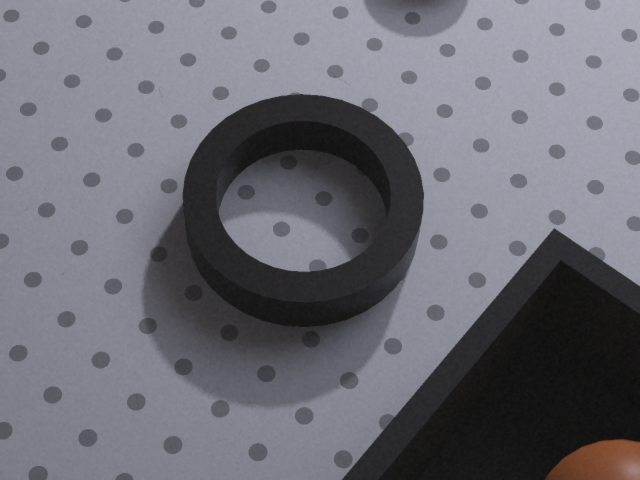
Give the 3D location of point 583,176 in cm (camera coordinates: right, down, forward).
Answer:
(12.1, -2.9, 66.4)

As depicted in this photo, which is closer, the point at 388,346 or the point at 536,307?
the point at 536,307

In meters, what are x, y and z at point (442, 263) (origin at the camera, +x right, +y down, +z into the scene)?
(0.054, 0.010, 0.641)

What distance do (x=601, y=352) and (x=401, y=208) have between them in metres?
0.106

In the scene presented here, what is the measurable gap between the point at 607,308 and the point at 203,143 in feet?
0.635

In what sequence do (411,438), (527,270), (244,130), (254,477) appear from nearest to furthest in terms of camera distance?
(411,438), (527,270), (254,477), (244,130)

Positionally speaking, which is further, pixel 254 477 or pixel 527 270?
pixel 254 477

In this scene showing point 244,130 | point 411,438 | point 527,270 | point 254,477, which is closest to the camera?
point 411,438

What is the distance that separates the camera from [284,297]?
0.604 m

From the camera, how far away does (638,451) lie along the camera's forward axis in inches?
21.05

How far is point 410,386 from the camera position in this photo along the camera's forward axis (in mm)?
612

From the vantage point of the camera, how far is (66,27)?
698 millimetres

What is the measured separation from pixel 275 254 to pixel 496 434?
0.126 metres

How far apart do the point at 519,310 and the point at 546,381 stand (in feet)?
0.244

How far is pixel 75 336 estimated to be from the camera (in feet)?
2.031

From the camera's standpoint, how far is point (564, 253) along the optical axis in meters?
0.559

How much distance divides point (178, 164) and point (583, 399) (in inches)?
8.25

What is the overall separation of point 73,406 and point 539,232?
0.219m

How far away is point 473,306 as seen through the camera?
63.1cm

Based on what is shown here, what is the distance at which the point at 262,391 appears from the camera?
0.609m

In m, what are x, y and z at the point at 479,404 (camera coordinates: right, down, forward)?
(0.067, 0.069, 0.605)

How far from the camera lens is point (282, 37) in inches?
27.48
